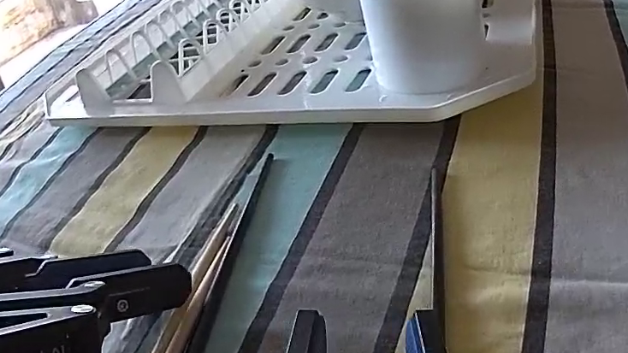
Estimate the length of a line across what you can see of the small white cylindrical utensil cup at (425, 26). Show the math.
Physical size ≈ 6.3 cm
Endpoints: (367, 34), (482, 20)
Size in the image = √((482 - 367)² + (34 - 20)²) = 116 px
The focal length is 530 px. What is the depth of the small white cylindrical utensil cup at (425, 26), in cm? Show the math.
Distance = focal length × physical size / size in the image = 530 × 6.3 / 116 = 28.8 cm
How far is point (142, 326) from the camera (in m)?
0.207
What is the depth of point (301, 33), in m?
0.402
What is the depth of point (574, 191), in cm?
22.5
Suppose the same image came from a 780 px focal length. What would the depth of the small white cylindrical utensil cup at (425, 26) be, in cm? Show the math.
Distance = focal length × physical size / size in the image = 780 × 6.3 / 116 = 42.4 cm
